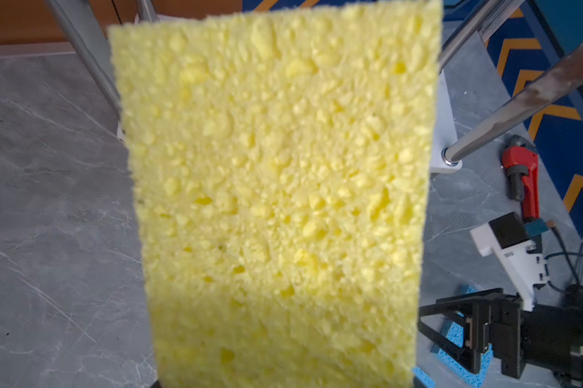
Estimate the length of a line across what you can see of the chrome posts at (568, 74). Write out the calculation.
Real span ≈ 3.1 cm
Endpoints: (560, 60), (577, 87)
Apparent span = sqrt((577 - 560)^2 + (87 - 60)^2) = 32 px
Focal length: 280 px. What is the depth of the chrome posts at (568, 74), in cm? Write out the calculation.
Distance from the camera = focal length * real span / apparent span = 280 * 3.1 / 32 = 27.1 cm
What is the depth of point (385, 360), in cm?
7.7
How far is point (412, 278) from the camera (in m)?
0.07
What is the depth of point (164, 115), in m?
0.07
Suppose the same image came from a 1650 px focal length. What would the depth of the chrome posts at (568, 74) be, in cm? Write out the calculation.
Distance from the camera = focal length * real span / apparent span = 1650 * 3.1 / 32 = 159.8 cm
